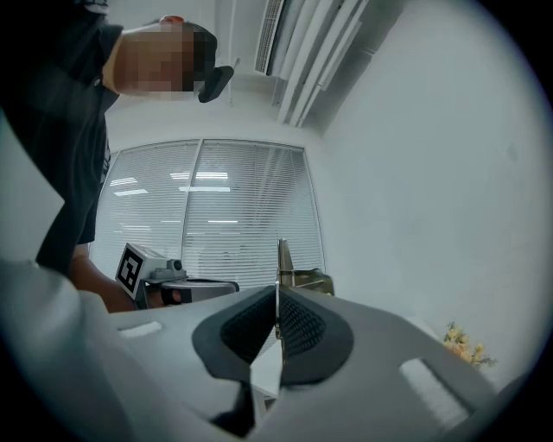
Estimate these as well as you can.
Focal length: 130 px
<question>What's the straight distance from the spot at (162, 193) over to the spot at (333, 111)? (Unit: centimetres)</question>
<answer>199.4 centimetres.</answer>
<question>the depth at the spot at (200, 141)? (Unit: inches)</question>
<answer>43.1 inches.</answer>
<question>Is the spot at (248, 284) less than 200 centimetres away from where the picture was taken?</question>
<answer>Yes.</answer>
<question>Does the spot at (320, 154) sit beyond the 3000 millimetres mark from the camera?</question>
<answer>No.</answer>
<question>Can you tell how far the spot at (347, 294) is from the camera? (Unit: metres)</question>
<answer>0.965 metres.</answer>
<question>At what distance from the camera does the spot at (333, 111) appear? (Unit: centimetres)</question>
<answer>122.5 centimetres.</answer>
